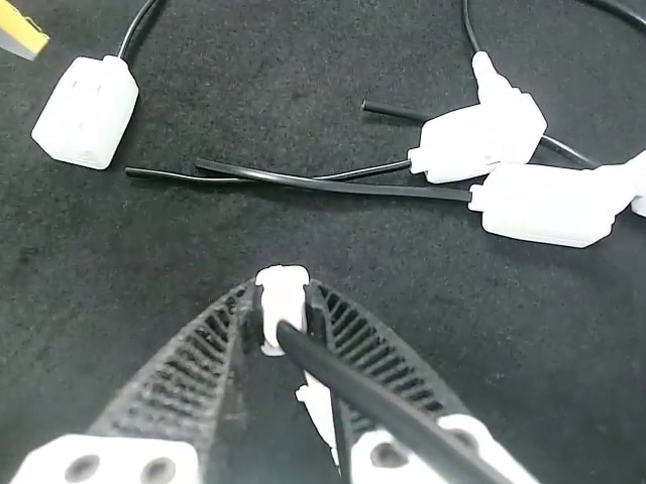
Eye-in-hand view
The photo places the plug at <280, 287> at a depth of 5.0 in.
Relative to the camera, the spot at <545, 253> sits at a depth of 8.1 in.
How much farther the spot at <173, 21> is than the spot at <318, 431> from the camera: 2.6 in.
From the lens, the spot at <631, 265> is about 8.1 in away.
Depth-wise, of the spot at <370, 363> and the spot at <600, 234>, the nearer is the spot at <370, 363>.
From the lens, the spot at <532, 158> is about 8.8 in away.
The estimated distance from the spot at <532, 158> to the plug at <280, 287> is 6.2 in.
